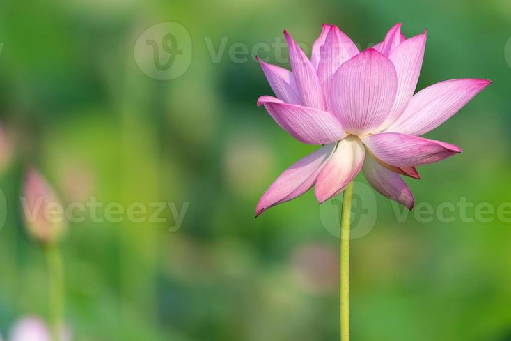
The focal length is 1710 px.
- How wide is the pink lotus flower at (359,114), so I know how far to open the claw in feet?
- 0.5 feet
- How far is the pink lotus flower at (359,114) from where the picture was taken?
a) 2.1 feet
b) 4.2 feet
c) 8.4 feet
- b)
